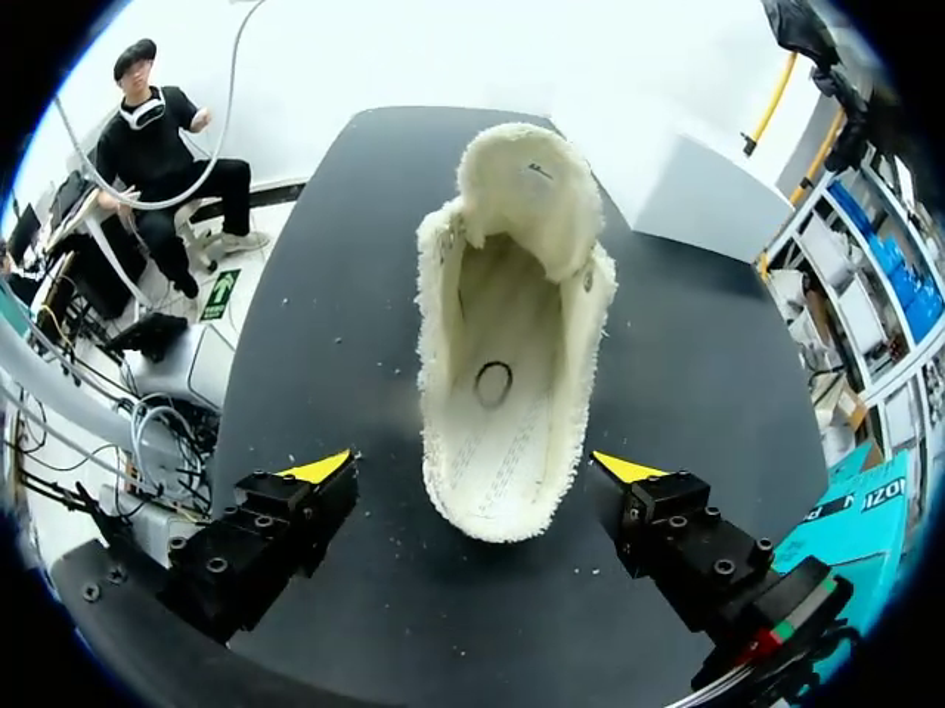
Say the depth of the shoe. Reply in plain English. About 0.206 metres from the camera.
Ignore everything else; how wide is the shoe? Reply in plain English. Roughly 0.079 metres.
